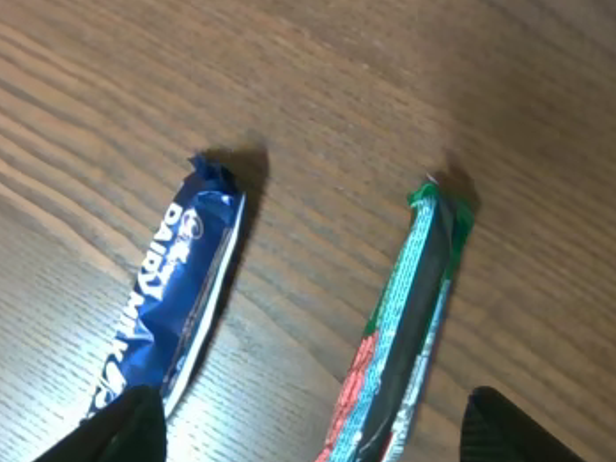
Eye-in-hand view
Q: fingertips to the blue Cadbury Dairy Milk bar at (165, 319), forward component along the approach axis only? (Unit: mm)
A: Roughly 131 mm.
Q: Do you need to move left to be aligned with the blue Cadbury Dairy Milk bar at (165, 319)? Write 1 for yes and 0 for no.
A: 1
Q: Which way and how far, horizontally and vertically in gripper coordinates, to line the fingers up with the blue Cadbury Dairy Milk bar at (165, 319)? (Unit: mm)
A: 61 mm to the left; 77 mm down.
